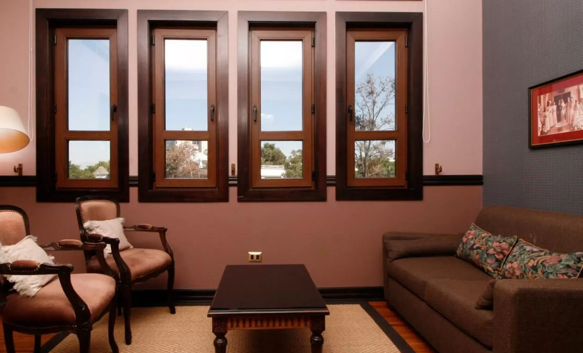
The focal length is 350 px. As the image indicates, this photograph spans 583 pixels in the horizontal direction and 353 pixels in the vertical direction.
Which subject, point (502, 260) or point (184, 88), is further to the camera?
point (184, 88)

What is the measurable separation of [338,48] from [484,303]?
2584mm

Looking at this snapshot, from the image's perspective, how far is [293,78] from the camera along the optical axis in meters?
3.59

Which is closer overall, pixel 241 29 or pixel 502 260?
pixel 502 260

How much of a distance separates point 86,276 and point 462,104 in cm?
367

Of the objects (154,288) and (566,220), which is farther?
(154,288)

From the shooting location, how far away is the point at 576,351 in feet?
5.54

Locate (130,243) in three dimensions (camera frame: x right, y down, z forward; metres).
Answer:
(-1.58, 0.66, 3.32)

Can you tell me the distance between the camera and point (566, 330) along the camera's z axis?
5.50 ft

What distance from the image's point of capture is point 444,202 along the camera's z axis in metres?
3.61

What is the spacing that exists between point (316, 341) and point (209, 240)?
5.66ft

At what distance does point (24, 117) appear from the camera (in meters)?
3.27

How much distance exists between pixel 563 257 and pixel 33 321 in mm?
2933

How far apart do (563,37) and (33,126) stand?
15.1 ft

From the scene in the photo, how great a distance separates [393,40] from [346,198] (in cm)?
174

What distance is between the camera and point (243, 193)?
343 centimetres

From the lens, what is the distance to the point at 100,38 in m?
3.42

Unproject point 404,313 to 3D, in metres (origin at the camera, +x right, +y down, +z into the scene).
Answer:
(0.91, 1.12, 2.86)

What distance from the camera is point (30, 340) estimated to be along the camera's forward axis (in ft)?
8.31

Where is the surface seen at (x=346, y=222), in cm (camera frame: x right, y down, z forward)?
(54, 46, 352)

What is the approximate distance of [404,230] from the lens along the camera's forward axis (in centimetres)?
355
